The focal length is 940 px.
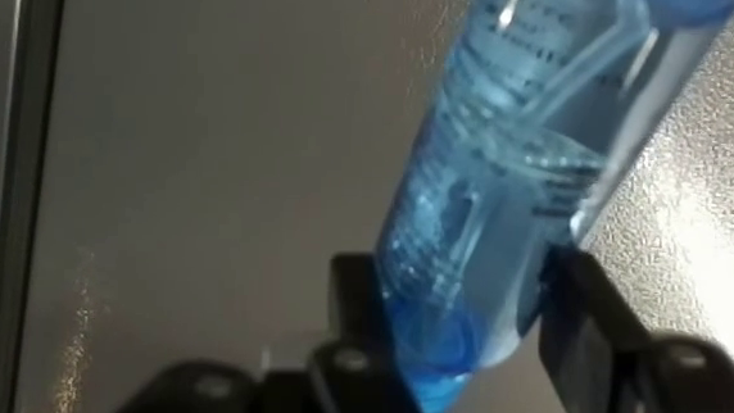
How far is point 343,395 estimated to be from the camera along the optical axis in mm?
117

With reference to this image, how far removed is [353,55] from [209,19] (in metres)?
0.07

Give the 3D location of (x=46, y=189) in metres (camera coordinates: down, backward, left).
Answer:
(-0.009, -0.472, 0.165)

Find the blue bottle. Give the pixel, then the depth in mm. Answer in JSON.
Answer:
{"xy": [549, 92], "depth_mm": 134}

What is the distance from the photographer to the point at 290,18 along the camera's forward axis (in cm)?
42.5

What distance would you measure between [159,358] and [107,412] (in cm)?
5.7

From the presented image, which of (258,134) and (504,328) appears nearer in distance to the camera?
(504,328)

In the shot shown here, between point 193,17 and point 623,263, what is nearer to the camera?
point 193,17

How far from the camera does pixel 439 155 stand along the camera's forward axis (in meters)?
0.15

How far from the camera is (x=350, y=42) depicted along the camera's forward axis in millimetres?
432

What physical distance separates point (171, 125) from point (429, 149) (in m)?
0.32

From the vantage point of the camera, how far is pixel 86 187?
0.47m

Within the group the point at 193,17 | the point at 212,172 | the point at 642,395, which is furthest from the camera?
the point at 212,172

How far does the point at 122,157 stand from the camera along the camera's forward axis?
1.519ft

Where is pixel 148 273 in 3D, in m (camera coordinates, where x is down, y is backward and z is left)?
(0.036, -0.499, 0.118)

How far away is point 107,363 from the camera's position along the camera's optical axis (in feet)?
1.75

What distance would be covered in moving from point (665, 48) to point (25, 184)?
401 mm

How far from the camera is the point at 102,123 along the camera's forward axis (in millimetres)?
453
